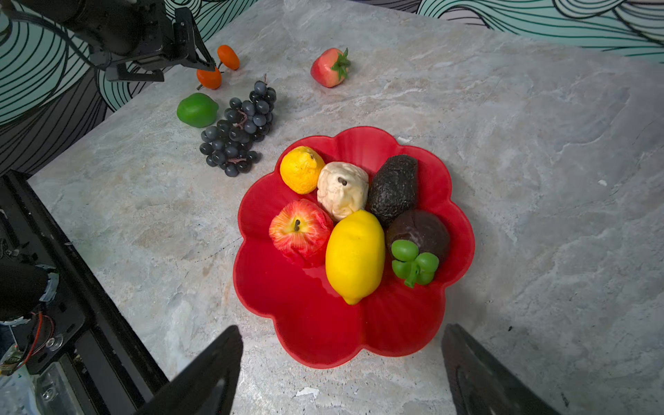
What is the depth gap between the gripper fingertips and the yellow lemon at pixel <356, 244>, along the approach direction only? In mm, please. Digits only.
126
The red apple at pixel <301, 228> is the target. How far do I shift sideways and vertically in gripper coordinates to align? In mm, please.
40 to the left / 41 down
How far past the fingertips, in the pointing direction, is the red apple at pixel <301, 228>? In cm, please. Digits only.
14.4
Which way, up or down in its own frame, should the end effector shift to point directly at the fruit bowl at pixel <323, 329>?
down
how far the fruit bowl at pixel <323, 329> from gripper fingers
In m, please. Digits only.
0.150
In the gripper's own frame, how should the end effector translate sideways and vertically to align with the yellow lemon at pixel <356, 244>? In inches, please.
0.6 to the right / 1.8 down
